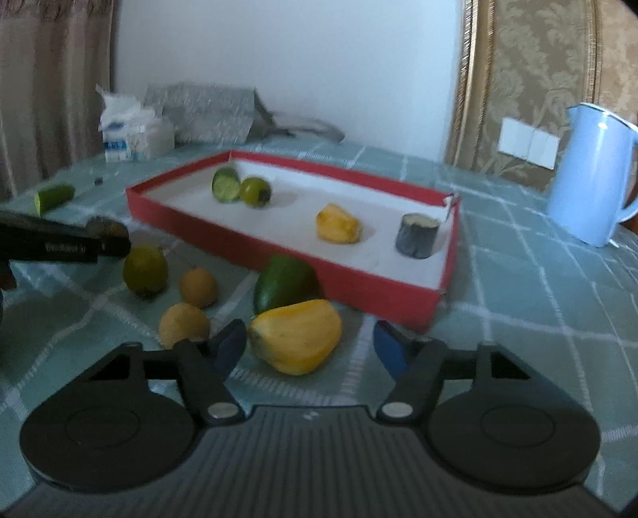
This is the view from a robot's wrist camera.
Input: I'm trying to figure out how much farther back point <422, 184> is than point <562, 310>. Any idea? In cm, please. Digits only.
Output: 23.6
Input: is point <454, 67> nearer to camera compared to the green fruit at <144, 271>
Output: No
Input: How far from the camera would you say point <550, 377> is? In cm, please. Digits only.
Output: 14.2
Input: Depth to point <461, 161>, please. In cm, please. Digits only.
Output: 62.9
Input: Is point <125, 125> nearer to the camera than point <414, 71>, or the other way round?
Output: point <125, 125>
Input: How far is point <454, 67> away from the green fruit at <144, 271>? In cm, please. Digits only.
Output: 76.4
